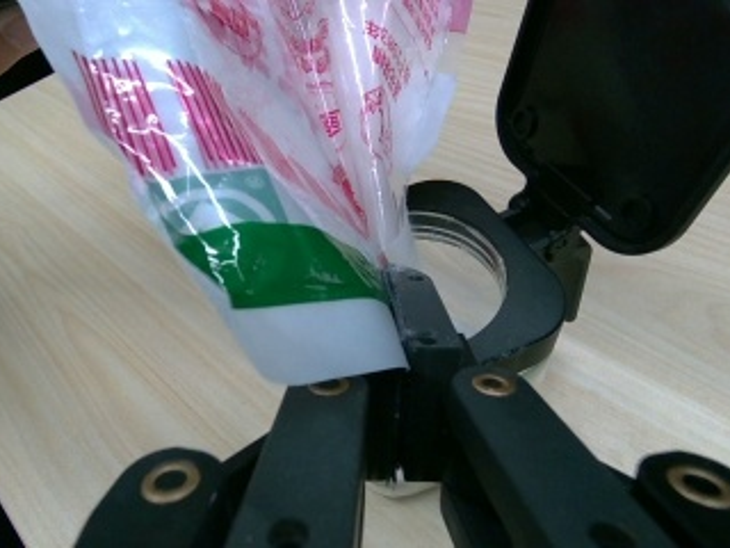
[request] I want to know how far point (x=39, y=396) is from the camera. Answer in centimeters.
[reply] About 23.2 centimetres.
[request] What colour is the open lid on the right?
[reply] The open lid is black.
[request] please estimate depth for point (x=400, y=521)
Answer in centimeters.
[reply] About 18.1 centimetres from the camera.
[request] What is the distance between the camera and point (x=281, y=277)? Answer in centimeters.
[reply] Approximately 7.5 centimetres.
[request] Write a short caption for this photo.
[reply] Gripper holding a printed plastic packet beside an open container
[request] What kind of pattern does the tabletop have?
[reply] Light wood grain
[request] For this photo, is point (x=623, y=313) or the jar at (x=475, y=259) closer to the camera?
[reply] The closer one is the jar at (x=475, y=259).
